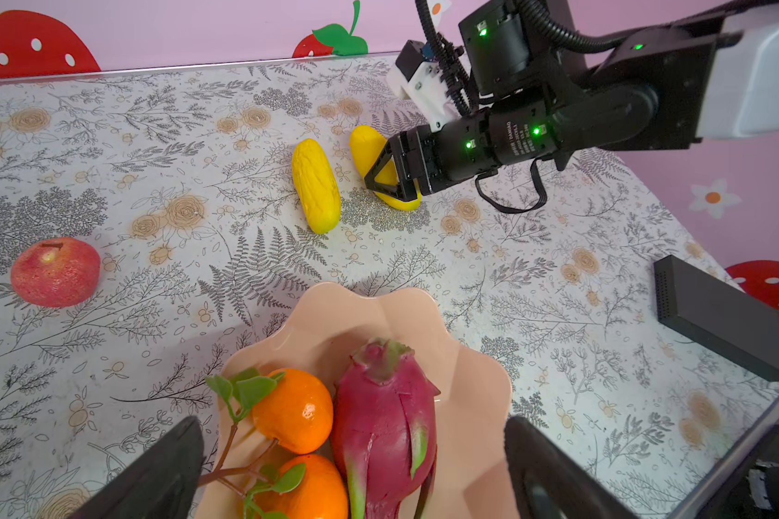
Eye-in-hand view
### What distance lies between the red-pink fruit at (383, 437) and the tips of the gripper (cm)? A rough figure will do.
14

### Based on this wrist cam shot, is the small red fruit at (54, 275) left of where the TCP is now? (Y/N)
Y

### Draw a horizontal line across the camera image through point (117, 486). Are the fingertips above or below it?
above

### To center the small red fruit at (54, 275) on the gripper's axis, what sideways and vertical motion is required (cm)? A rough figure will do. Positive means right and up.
[-25, -4]

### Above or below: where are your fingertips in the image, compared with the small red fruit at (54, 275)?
below

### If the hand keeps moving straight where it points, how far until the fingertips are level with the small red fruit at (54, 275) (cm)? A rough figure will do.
17

